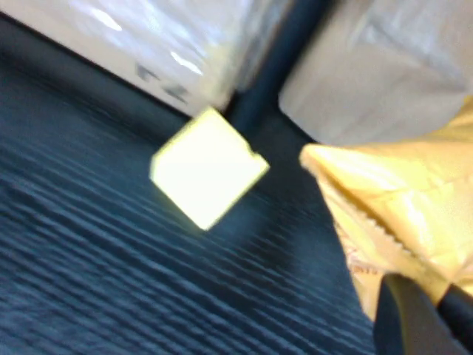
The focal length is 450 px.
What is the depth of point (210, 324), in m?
0.23
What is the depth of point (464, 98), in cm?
17.4
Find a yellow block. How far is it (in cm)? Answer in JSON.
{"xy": [205, 168], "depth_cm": 21.5}
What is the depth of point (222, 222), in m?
0.25
